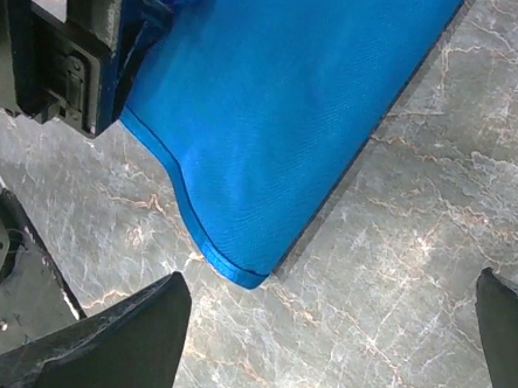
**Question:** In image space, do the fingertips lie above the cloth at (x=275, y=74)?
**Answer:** No.

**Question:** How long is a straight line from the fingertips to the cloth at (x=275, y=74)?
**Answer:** The fingertips are 13.2 cm from the cloth.

